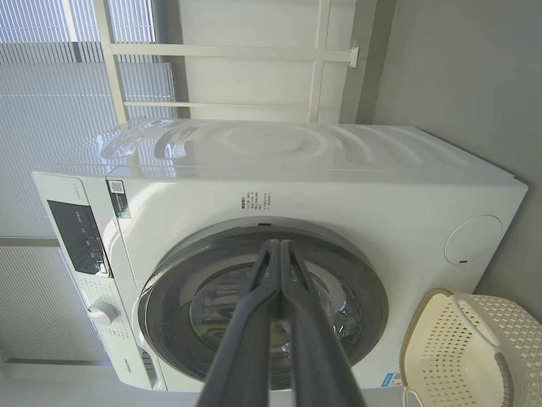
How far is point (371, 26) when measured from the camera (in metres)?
0.99

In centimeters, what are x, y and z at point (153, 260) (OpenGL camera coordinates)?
(-20.1, -9.7, -47.7)

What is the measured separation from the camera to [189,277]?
1.548ft

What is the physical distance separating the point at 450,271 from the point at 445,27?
611 millimetres

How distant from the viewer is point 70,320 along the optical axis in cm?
156.4

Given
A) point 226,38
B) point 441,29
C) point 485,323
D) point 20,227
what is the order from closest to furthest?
point 485,323 → point 441,29 → point 226,38 → point 20,227

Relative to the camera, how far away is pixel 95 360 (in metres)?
1.74

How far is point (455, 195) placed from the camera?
0.44 m

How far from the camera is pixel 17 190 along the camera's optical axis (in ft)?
3.92

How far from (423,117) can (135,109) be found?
3.264 feet

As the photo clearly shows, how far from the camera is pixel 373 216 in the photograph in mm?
455

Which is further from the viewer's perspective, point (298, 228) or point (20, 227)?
point (20, 227)

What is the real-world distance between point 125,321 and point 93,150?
340 mm

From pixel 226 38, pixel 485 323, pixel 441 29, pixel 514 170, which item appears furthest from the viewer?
pixel 226 38

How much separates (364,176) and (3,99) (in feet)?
4.46

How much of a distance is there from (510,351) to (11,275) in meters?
1.97

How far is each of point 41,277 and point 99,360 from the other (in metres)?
0.70

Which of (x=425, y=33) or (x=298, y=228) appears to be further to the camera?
(x=425, y=33)

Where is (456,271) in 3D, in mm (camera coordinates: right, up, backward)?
(357, -131, -531)

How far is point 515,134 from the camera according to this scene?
0.49 meters

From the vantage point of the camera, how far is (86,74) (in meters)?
1.01

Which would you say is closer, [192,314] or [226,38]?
[192,314]

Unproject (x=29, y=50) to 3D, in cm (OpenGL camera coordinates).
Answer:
(-86.7, 54.9, -95.7)
